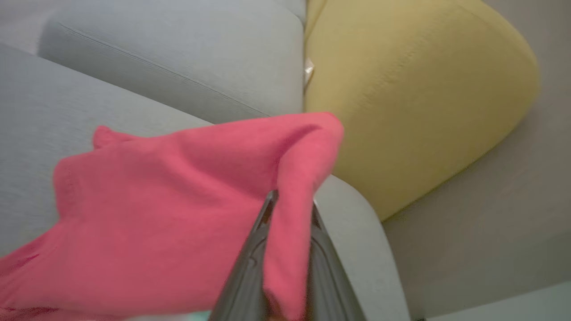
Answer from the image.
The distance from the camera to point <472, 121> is 37 centimeters.
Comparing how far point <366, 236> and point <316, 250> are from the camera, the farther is point <366, 236>.
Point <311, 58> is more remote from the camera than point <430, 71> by 53 centimeters.
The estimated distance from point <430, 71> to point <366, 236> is 27 centimeters.
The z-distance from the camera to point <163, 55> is 43 centimeters.
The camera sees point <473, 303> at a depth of 41 centimeters.
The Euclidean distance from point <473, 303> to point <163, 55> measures 78 centimeters.
